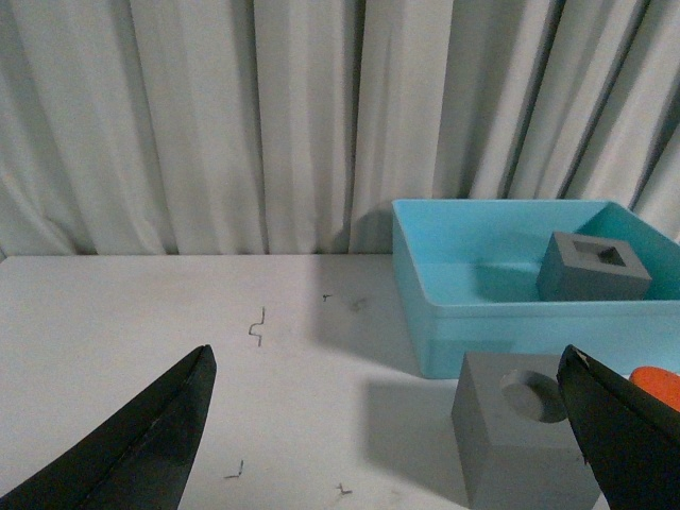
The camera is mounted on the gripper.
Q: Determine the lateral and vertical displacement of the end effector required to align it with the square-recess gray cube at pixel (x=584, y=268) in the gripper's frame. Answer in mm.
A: 263 millimeters right and 171 millimeters down
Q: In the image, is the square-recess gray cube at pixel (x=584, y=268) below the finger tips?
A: no
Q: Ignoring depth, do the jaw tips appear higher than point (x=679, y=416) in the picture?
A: yes
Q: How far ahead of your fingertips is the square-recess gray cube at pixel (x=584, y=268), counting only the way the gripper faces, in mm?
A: about 322 millimeters
